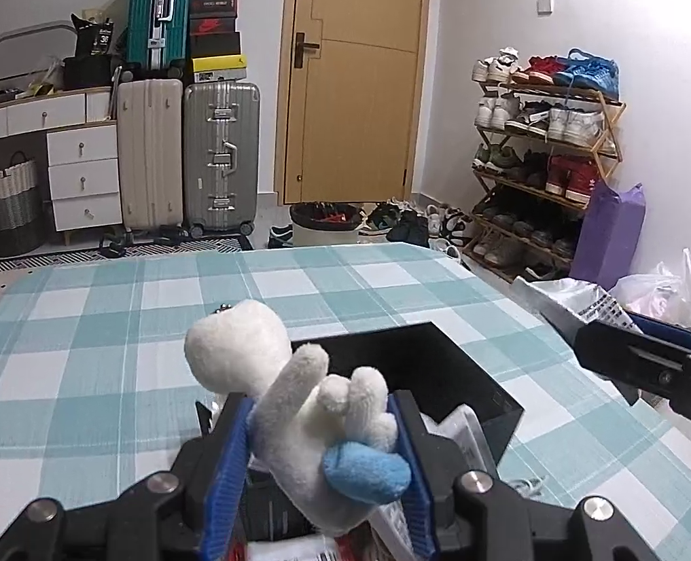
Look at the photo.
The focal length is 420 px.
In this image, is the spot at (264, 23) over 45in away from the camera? Yep.
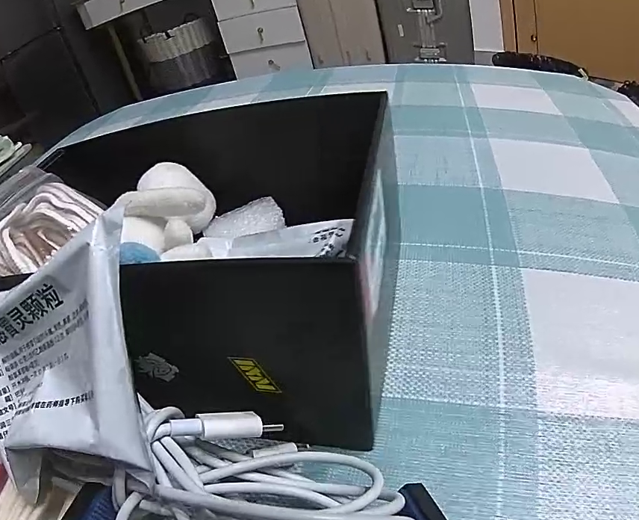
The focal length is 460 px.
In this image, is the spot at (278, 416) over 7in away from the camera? Nope.
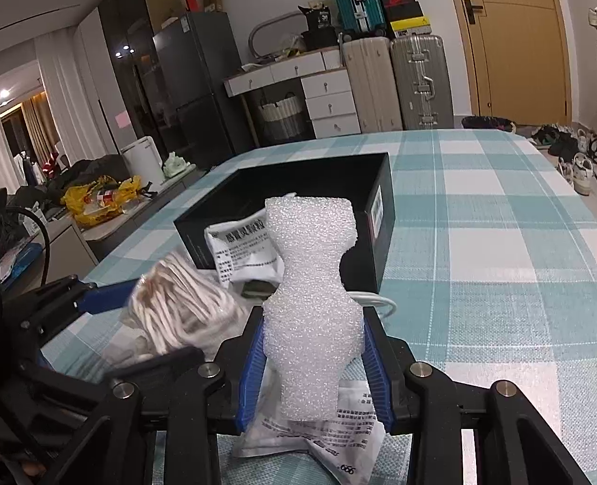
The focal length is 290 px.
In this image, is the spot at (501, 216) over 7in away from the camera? Yep.
